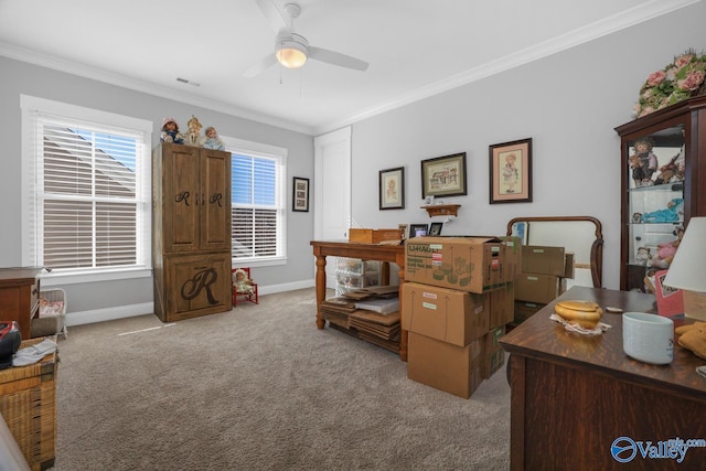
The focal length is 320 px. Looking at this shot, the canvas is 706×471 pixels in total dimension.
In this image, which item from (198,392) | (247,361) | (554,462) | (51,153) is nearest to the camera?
(554,462)

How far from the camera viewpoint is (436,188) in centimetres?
392

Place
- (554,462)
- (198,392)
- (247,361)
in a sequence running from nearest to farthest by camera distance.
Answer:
(554,462)
(198,392)
(247,361)

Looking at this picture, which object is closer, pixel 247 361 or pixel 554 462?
pixel 554 462

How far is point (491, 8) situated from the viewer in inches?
98.9

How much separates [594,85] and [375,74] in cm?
211

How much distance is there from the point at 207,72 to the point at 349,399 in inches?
144

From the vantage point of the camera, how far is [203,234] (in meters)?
3.88

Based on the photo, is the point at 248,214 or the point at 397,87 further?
the point at 248,214

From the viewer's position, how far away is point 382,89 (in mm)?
4047

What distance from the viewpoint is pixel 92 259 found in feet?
11.9

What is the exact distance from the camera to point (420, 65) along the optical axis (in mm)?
3436

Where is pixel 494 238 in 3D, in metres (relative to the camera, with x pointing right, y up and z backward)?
(0.92, -0.02, -2.08)

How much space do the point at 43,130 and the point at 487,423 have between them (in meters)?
4.73

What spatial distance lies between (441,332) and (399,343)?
72cm

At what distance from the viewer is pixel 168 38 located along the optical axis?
292 cm

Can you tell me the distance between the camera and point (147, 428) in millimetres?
1692

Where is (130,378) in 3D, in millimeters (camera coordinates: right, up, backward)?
(-1565, -1010, -2242)

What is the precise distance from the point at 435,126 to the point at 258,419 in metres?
3.58

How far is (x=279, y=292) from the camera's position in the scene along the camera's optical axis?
16.9 ft

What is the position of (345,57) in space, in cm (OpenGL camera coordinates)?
(-6, 139, -249)

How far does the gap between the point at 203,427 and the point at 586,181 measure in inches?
137

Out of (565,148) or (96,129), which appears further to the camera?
(96,129)
